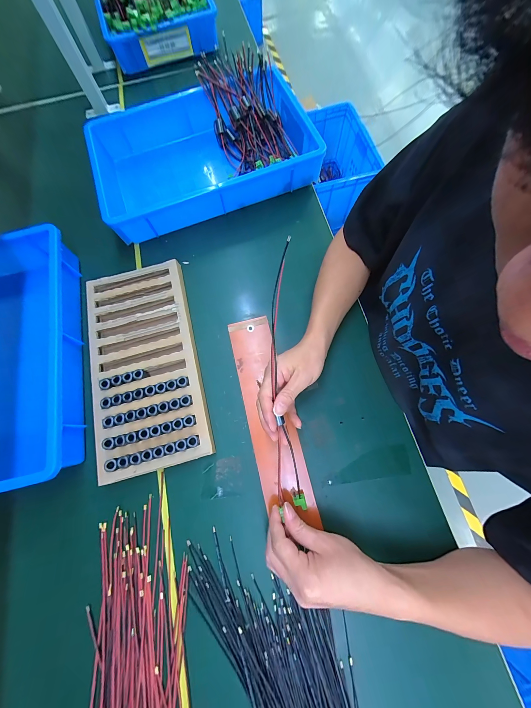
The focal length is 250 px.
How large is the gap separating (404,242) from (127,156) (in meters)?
0.62

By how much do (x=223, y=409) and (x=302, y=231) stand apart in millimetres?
390

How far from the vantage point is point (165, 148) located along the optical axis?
1.932 feet

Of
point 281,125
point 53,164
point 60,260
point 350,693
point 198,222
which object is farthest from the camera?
point 53,164

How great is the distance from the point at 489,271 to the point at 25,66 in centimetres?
105.7

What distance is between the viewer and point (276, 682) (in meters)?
0.31

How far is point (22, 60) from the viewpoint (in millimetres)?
588

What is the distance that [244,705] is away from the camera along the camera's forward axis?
307 millimetres

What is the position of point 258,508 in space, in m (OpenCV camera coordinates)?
(-0.010, 0.234, 0.379)

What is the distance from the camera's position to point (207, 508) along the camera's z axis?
37.6 cm

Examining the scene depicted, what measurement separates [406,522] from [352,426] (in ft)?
0.48

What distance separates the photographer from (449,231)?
247 mm

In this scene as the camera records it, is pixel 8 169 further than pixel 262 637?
Yes

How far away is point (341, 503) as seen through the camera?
1.216 feet

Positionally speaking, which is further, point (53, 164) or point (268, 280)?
point (53, 164)

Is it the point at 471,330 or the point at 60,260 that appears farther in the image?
the point at 60,260

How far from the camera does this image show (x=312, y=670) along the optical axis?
12.31 inches

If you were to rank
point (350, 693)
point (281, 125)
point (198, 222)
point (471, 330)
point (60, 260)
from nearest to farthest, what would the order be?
point (471, 330), point (350, 693), point (60, 260), point (198, 222), point (281, 125)

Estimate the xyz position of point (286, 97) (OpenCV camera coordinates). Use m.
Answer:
(0.053, -0.631, 0.617)

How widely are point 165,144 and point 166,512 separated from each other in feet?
2.50

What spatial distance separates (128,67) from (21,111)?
0.28 m

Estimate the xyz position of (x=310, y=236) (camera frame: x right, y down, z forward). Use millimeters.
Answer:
(94, -243, 519)

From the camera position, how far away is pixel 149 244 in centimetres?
52.3
